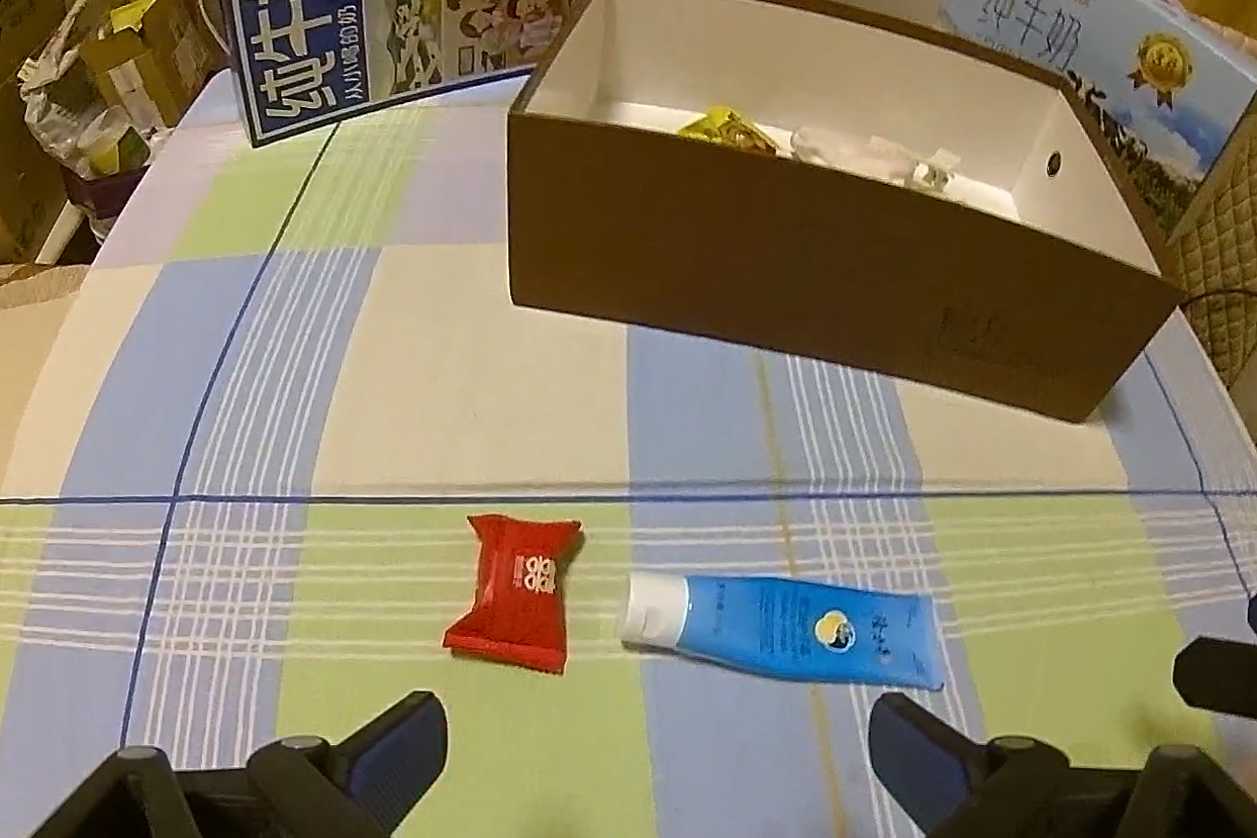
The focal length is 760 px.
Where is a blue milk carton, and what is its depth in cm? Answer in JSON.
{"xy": [1163, 86], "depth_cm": 40.6}
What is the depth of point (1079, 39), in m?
0.439
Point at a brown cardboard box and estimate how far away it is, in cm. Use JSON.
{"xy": [159, 63], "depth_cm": 71.2}
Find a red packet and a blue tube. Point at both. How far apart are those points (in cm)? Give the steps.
Red packet: pixel (517, 615), depth ≈ 28.9 cm
Blue tube: pixel (787, 629), depth ≈ 30.4 cm
Gap across the image ≈ 10.8 cm
Depth gap = 30.4 - 28.9 = 1.5 cm
Total distance = sqrt(gap across the image^2 + depth gap^2) = sqrt(10.8^2 + 1.5^2) = 10.9 cm
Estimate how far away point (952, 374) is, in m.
0.389
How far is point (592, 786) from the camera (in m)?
0.273
